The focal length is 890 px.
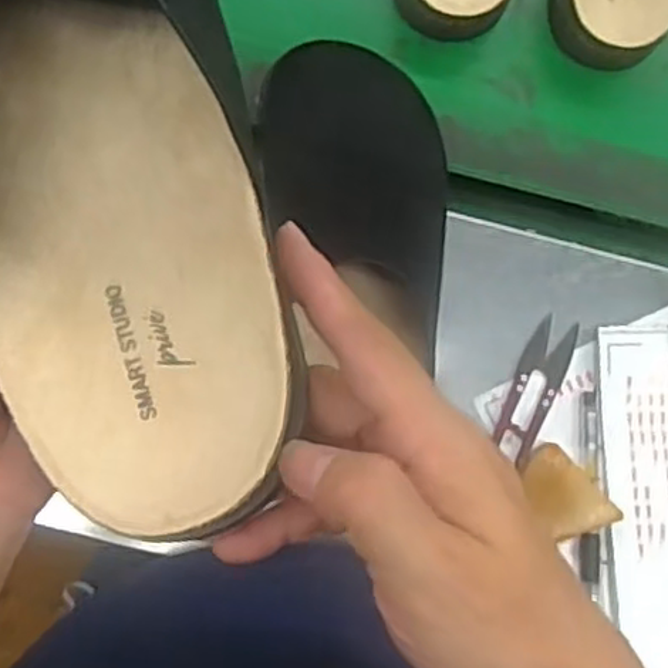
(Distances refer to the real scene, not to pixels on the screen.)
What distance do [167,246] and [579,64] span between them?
0.43m

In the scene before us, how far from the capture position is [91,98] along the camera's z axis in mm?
265

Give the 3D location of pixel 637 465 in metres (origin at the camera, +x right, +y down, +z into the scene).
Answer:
(0.180, 0.078, 0.540)

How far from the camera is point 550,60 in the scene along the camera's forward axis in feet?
1.99

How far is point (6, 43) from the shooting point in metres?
0.28

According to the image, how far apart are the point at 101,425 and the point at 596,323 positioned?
0.39m

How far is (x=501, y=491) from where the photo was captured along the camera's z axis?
0.24m

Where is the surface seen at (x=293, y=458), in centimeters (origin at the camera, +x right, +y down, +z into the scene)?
(-1.1, 3.3, 23.4)

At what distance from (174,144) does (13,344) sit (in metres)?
0.07

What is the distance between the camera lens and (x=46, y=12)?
0.907ft

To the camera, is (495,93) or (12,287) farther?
(495,93)

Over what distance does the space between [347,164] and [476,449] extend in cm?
29.7

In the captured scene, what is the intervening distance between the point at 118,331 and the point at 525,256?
1.197ft

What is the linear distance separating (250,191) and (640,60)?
425mm

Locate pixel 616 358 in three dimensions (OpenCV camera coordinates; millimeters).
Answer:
(168, 15, 540)

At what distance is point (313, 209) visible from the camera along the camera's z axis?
0.50m

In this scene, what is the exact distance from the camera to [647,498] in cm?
53.9

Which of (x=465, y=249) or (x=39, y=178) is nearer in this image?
(x=39, y=178)

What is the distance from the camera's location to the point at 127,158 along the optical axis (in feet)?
0.84

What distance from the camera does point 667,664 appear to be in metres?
0.53
